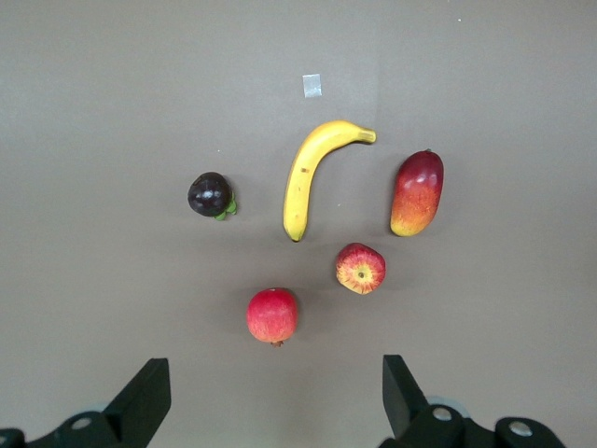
Horizontal and vertical move so the jaws point at the banana at x=302, y=175, in millimeters? Roughly is fine. Just the number. Use signs: + is left and down.
[-11, -104]

How far in front of the end effector tip, along its axis, is the banana at x=302, y=175, in millimeters? Roughly is fine. Just the number.
342

